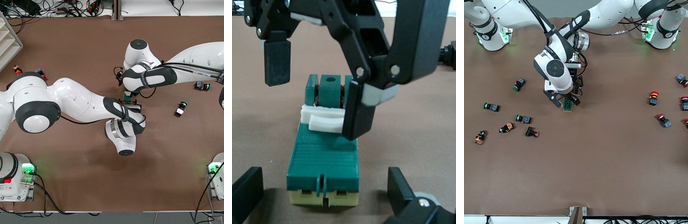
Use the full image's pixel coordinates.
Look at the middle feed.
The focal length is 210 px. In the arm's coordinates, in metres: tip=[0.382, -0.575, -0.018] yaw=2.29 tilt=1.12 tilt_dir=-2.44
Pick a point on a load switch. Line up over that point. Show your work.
Load switch: at (324, 163)
Where the gripper would land: (325, 179)
Error right in the picture ≈ 0.001 m
Error up in the picture ≈ -0.018 m (measured in the arm's xy plane; from this camera angle, the point appears above the landing spot)
Picture right, in the arm's axes = (cos(yaw), sin(yaw)) = (cos(2.29), sin(2.29)) = (-0.659, 0.752)
Picture up, in the arm's axes = (-sin(yaw), cos(yaw)) = (-0.752, -0.659)
Move = error right * picture right + error up * picture up = 0.001 * (-0.659, 0.752) + (-0.018) * (-0.752, -0.659) = (0.013, 0.013) m
Target = tip + move = (0.382, -0.575) + (0.013, 0.013) = (0.395, -0.562) m
Length of the move = sqrt(0.013^2 + 0.013^2) = 0.018 m
Already lined up (within 0.02 m)? 0.018 < 0.02, so yes
